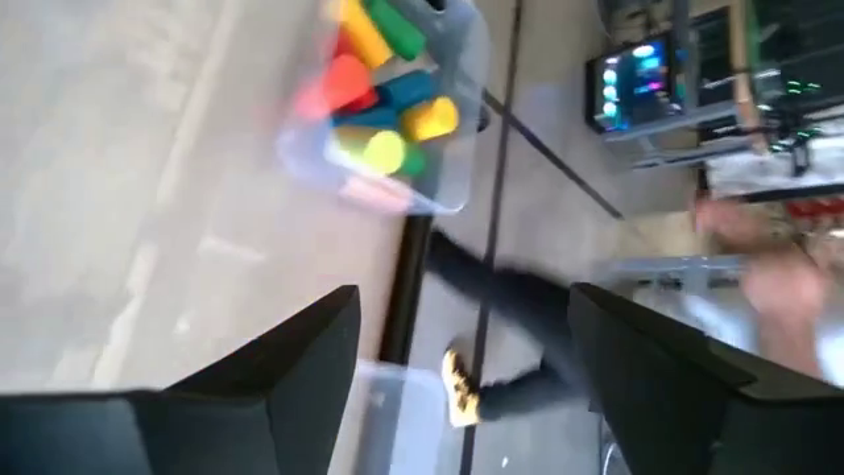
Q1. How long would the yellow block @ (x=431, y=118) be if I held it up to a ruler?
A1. around 4.9 cm

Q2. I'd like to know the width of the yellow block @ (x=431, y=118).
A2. around 2.8 cm

